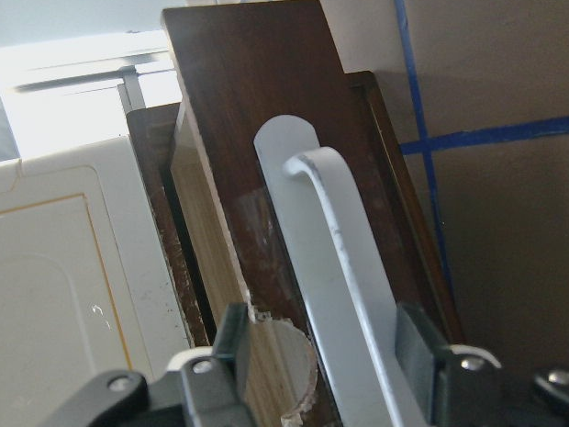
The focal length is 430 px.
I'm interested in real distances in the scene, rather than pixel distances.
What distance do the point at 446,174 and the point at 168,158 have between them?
20.4cm

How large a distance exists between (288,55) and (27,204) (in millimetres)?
200

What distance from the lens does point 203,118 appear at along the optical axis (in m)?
0.182

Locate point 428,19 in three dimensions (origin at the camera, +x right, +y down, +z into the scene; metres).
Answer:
(0.099, -0.134, 0.294)

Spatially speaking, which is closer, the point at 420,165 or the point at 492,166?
the point at 492,166

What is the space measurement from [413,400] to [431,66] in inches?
9.42

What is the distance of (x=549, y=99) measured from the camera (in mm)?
229

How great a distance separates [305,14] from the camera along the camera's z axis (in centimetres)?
20.6

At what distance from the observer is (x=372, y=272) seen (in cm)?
15.0

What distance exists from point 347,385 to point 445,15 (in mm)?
240

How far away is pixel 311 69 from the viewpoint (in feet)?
0.662

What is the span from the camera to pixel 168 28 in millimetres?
184

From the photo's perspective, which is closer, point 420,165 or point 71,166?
point 71,166

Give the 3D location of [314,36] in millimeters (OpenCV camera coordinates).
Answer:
(14, -85, 205)

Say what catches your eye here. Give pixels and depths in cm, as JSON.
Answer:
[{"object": "rounded cut-out", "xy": [284, 361], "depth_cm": 18.9}]

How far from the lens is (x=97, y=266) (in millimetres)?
288

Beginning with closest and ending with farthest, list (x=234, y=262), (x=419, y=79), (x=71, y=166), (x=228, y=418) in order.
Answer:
1. (x=228, y=418)
2. (x=234, y=262)
3. (x=71, y=166)
4. (x=419, y=79)

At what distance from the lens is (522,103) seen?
244mm
